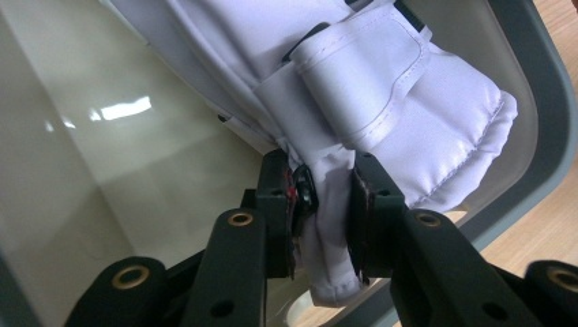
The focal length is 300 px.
1. Tell me how far into the scene the spot at [520, 259] sits, measured from the camera. [millimetres] A rough figure will do. Use a full sentence.
The spot at [520, 259] appears at a camera distance of 211 mm.
2. What distance is the spot at [229, 126] from the camera at, in millimetres? A rough figure will do. Use a full sentence.
Relative to the camera, the spot at [229, 126] sits at a depth of 102 mm.
3. How much farther into the scene does the spot at [85, 55] lie than the spot at [310, 106], in millimetres? A rough figure will do. Use a full sentence.
Seen from the camera, the spot at [85, 55] lies further off than the spot at [310, 106] by about 62 mm.
